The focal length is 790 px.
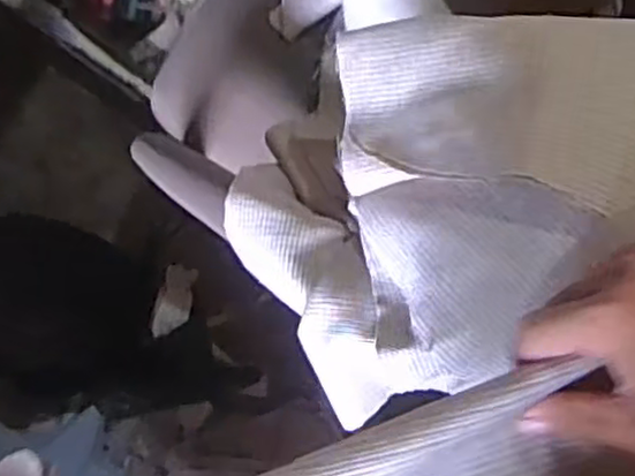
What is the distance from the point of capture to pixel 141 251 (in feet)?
4.982

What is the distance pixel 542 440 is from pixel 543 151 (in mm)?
284

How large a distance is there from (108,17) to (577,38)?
1.208m

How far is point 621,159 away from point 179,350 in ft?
3.675

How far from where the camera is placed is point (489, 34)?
2.188 feet

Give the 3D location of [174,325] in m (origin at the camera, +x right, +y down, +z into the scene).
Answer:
(-0.273, 0.173, 1.547)

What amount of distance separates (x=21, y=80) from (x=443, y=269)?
1381 mm

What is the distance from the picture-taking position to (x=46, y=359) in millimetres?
1503

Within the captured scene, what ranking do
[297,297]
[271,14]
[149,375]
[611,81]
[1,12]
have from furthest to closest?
1. [1,12]
2. [149,375]
3. [271,14]
4. [297,297]
5. [611,81]

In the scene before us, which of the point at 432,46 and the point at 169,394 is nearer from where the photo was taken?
the point at 432,46

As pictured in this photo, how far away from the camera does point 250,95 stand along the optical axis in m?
1.045

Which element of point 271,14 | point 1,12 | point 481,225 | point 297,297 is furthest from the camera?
point 1,12

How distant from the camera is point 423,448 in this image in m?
0.354

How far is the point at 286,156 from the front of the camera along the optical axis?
929 millimetres

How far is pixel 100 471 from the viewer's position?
5.030ft

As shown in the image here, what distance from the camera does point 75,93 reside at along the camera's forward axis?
156.8 centimetres

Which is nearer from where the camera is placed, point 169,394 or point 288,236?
point 288,236

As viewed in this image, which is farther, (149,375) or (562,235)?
(149,375)

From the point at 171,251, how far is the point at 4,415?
0.443 m

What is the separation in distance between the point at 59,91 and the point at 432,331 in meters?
1.129

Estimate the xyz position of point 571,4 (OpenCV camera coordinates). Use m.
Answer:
(0.252, -0.229, 0.801)

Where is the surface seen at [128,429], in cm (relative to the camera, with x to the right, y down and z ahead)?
(-36.6, 37.6, 154.6)

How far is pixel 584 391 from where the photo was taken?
1.114 ft
